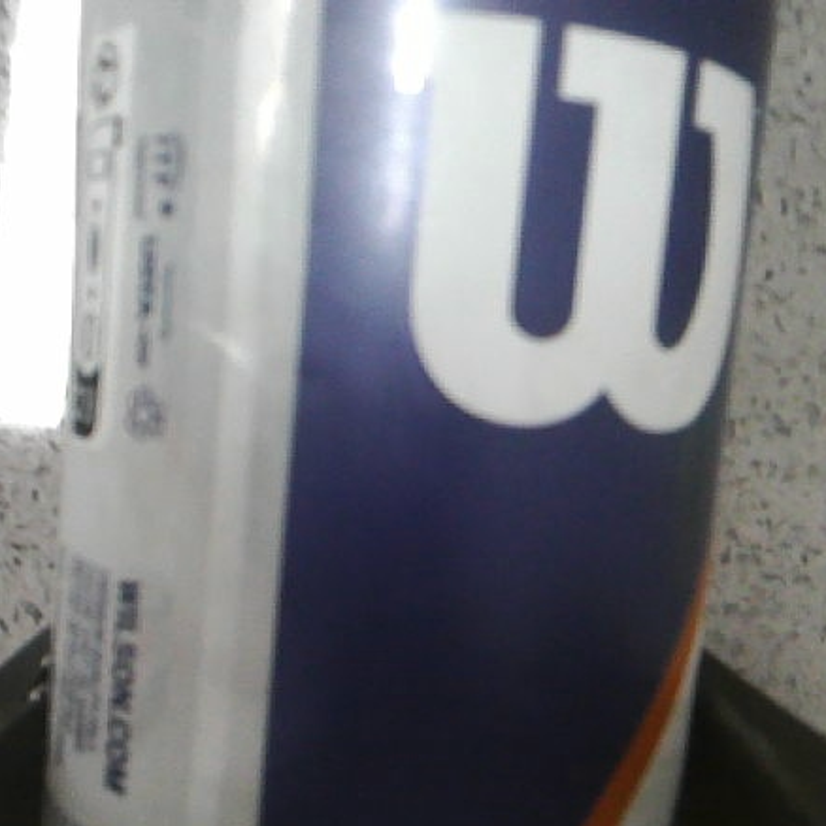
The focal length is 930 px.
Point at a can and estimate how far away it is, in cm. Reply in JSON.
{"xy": [410, 249], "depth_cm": 6.7}
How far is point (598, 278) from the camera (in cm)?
7.1
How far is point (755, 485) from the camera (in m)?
0.160
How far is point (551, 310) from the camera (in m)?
0.070
